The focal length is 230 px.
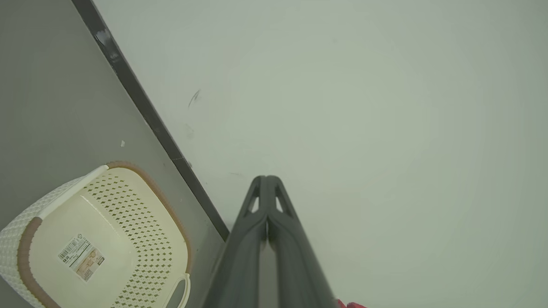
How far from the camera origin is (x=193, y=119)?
0.61 m

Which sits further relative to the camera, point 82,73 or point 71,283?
point 82,73

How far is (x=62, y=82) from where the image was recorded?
433 mm

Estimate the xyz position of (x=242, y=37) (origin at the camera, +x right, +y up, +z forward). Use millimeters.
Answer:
(-65, 240, 473)

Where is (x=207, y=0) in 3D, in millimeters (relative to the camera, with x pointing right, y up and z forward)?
(-130, 302, 442)

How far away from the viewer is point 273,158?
25.10 inches

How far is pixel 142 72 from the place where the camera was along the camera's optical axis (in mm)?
551

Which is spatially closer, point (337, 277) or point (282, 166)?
point (282, 166)

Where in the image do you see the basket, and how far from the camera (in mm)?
[157,208], 453 mm

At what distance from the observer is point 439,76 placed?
44.7 centimetres

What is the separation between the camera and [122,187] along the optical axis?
1.402 ft

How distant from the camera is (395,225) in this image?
2.298ft

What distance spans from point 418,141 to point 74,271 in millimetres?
741

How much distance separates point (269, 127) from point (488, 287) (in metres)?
0.94

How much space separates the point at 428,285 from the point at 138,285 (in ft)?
3.11

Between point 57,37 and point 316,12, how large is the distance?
0.52m

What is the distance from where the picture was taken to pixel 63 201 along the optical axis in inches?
11.08

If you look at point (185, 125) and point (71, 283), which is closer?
point (71, 283)
